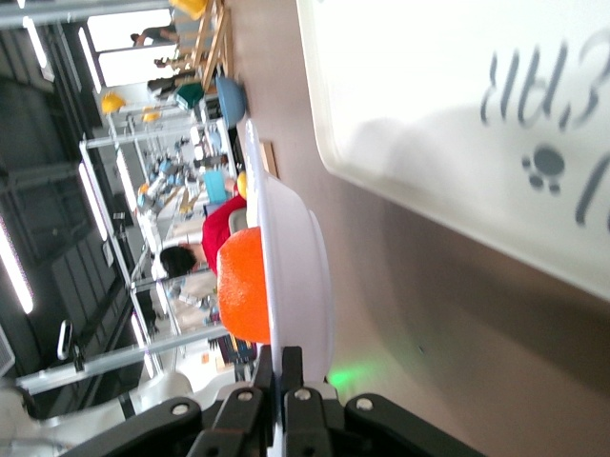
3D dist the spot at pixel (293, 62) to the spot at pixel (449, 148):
325 mm
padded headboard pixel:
Not in this picture
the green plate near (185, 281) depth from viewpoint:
Not in the image
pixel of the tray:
(457, 115)
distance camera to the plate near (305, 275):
167 mm
